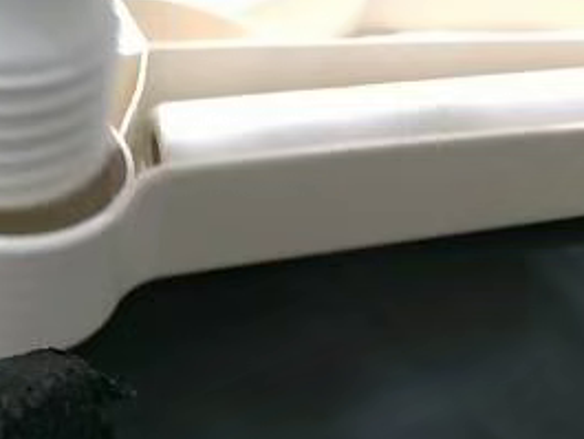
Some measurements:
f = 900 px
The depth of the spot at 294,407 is 19.8 centimeters.
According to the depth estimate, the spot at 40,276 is 17.8 centimeters from the camera.
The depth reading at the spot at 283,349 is 20.9 centimeters.
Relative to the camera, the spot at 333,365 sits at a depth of 20.9 centimeters.
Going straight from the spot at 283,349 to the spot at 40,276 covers 6.0 centimeters.
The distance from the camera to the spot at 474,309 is 23.4 centimeters.
